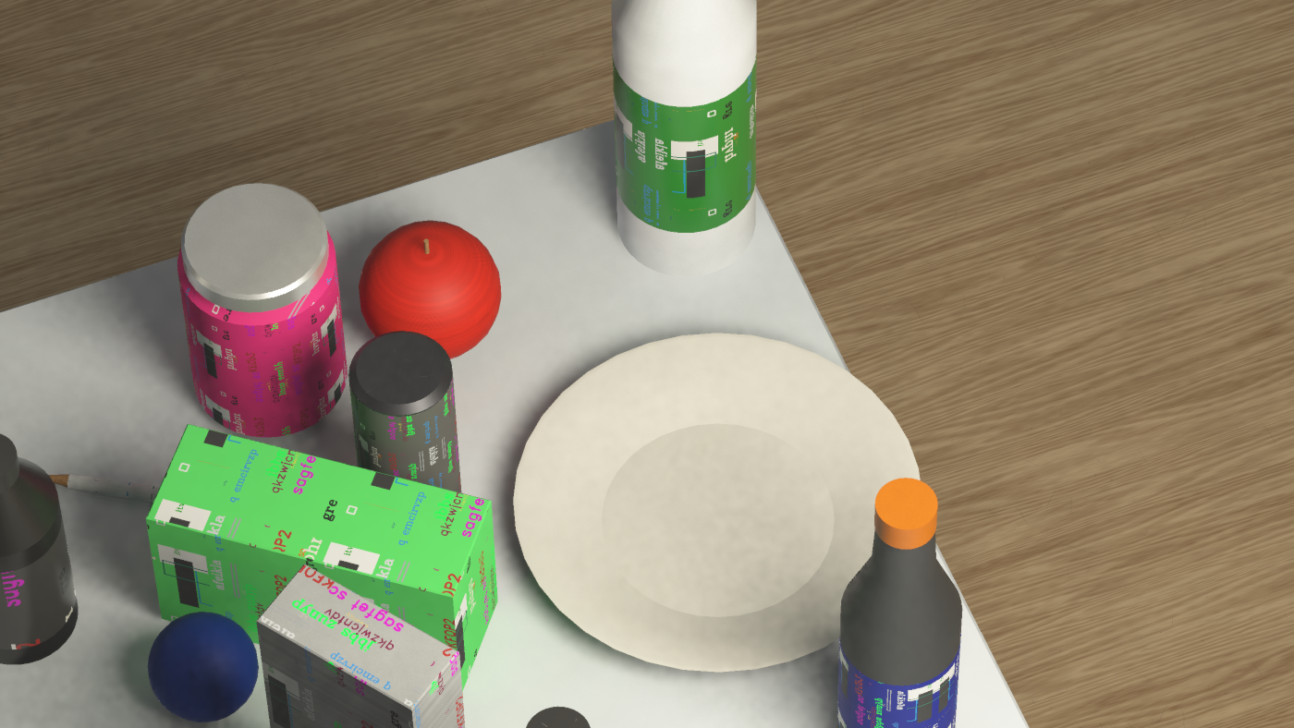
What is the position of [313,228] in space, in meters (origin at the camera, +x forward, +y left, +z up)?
(2.825, 0.173, 0.070)

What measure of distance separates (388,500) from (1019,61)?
1.277m

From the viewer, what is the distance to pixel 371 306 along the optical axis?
2.894 m

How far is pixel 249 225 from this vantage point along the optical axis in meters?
2.827

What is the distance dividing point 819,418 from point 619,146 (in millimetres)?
181

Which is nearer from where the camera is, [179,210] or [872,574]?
[872,574]

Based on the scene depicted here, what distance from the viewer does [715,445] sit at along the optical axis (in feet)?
9.491

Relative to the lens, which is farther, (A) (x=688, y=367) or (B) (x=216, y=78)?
(B) (x=216, y=78)

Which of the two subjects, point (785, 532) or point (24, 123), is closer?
point (785, 532)

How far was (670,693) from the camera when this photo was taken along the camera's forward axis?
9.212ft

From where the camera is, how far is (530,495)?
2856mm

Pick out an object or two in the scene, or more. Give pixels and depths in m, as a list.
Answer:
- ball (202, 667): 2.759 m
- box (323, 521): 2.758 m

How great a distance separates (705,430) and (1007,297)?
95.0 centimetres

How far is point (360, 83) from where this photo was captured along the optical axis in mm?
3938

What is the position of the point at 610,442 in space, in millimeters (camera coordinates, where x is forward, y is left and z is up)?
(2889, 19, -42)

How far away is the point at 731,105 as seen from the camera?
9.365ft

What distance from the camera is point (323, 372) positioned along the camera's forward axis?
113.16 inches

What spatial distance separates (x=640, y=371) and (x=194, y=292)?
24.9 centimetres
